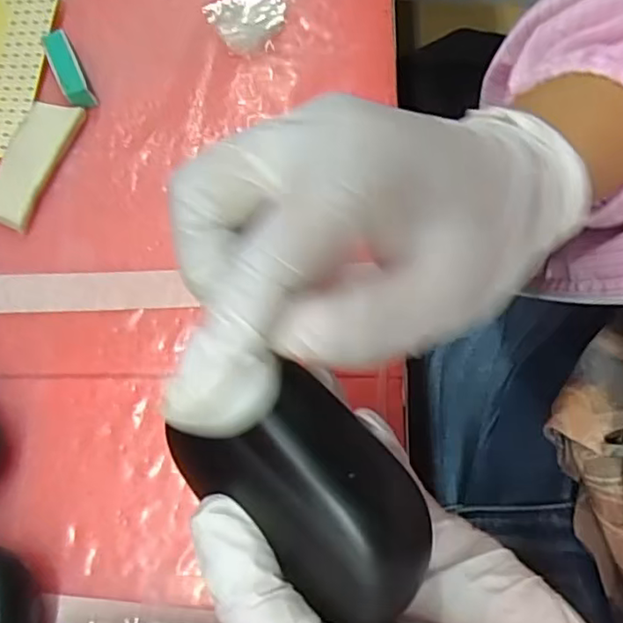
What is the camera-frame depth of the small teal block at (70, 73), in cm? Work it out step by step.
Edge pixels: (51, 31), (87, 109)
Actual size parallel to the image plane ≈ 4.5 cm
Apparent size = √((87 - 51)² + (109 - 31)²) = 86 px
Focal length ≈ 600 px
Distance = focal length · actual size / apparent size = 600 · 4.5 / 86 = 31.4 cm
